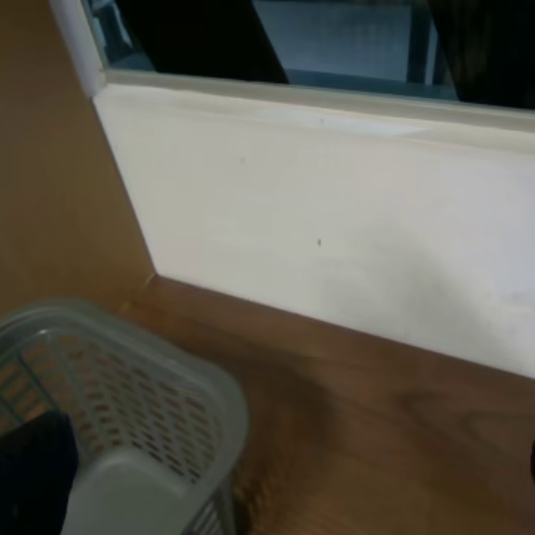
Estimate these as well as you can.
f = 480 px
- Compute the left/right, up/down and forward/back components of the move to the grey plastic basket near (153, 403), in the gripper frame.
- 15.4 centimetres to the left, 27.7 centimetres down, 31.9 centimetres forward
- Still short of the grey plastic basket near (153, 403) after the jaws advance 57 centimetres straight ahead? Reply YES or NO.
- NO
